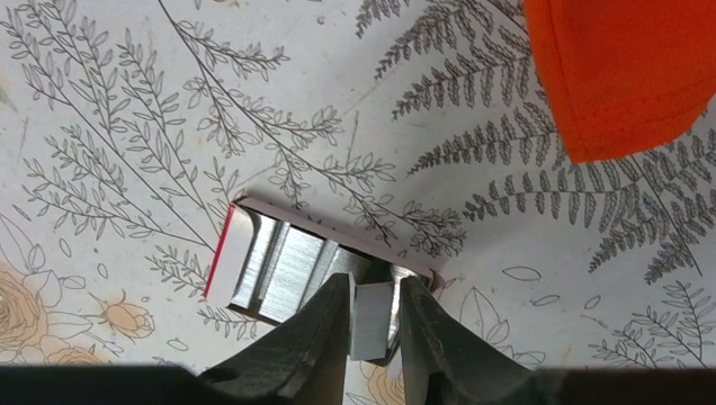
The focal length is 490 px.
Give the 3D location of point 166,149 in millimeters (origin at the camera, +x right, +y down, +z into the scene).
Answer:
(-62, -17, 162)

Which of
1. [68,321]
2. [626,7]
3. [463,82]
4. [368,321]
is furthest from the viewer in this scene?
[68,321]

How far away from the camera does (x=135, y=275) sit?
0.594 feet

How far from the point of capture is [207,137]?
158 millimetres

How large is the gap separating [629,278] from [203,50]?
5.98 inches

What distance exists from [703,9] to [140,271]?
0.187 metres

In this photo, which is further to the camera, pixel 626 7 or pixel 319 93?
pixel 319 93

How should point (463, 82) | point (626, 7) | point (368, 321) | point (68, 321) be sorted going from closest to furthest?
point (626, 7)
point (463, 82)
point (368, 321)
point (68, 321)

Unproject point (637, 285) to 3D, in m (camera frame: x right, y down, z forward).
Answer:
(0.092, 0.027, 0.154)

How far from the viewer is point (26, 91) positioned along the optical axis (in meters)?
0.161

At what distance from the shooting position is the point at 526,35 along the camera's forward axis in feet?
0.441

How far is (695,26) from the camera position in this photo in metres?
0.111

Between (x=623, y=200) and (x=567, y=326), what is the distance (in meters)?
0.048

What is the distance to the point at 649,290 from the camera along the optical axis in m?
0.155

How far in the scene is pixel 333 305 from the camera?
0.113 m

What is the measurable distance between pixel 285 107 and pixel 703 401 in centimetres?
13.5

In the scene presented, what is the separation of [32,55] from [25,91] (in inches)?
0.49

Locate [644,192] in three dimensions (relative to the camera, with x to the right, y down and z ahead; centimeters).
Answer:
(8.7, -0.3, 14.4)

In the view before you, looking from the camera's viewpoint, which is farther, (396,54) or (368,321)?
(368,321)

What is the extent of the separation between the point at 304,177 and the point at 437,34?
59 mm

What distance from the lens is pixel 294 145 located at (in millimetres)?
155

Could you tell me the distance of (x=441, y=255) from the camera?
6.33 inches

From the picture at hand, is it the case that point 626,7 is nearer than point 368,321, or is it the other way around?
point 626,7
